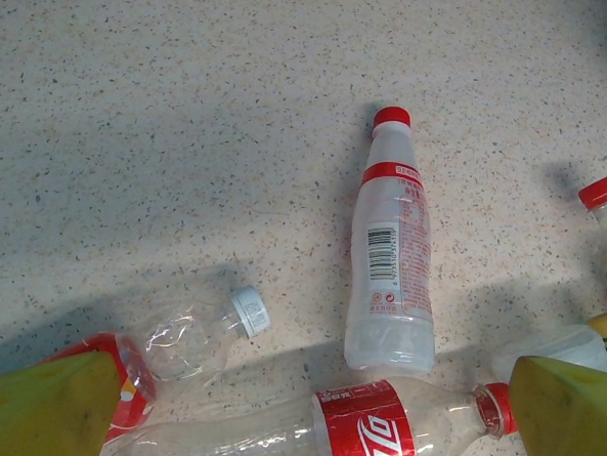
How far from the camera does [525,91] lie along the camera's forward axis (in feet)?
1.246

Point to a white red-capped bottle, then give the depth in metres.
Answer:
(392,251), 0.252 metres

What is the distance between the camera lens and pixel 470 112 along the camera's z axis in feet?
1.197

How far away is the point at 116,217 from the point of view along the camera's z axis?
0.974 ft

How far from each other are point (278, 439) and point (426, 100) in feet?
0.995

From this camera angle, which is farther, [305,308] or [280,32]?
[280,32]

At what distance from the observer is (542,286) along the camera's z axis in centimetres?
31.6

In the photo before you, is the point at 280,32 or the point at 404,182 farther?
the point at 280,32

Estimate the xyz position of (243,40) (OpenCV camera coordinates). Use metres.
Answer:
(-0.055, -0.171, 0.362)

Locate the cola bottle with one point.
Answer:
[369,429]

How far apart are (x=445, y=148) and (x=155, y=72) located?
26.0 cm

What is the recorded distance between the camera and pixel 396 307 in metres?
0.235

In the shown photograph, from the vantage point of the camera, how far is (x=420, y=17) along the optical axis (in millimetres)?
396

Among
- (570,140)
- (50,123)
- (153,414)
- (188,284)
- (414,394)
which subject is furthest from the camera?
(570,140)

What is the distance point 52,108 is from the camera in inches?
12.61

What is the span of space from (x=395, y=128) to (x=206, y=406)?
0.245 m

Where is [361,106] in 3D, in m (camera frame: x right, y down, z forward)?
(0.052, -0.108, 0.353)

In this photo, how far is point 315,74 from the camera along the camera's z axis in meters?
0.359

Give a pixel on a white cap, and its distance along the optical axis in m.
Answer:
(251, 311), 0.244 m

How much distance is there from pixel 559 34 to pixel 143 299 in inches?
18.67
